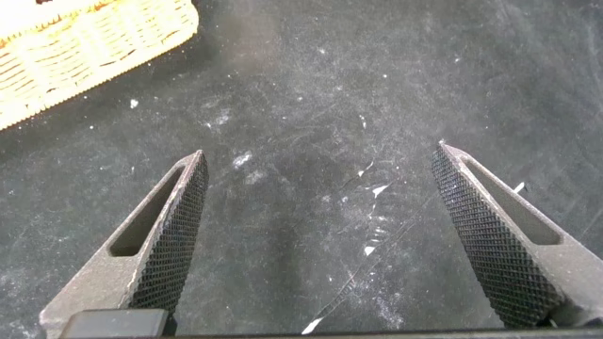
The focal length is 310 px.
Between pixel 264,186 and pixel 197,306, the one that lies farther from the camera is pixel 264,186.
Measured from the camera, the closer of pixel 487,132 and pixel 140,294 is pixel 140,294.
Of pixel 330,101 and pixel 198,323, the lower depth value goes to pixel 198,323.
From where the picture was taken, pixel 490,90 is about 29.4 cm away.
